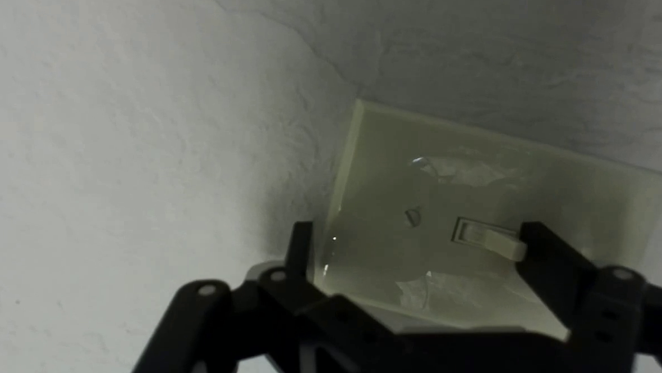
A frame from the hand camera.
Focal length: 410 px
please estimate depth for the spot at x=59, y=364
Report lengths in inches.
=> 7.1 inches.
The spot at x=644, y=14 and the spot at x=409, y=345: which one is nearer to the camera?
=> The spot at x=409, y=345.
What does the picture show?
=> A black gripper is at a light switch with a pale cover plate on a white, textured wall.
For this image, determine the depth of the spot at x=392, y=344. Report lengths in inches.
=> 3.3 inches.
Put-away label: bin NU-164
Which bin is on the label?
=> Bin NU-164
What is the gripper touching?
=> One of its black fingers appears to be touching the switch's toggle.
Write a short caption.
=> A robot gripper reaches for a wall light switch.
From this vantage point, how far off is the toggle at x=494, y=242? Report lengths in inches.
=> 6.3 inches.
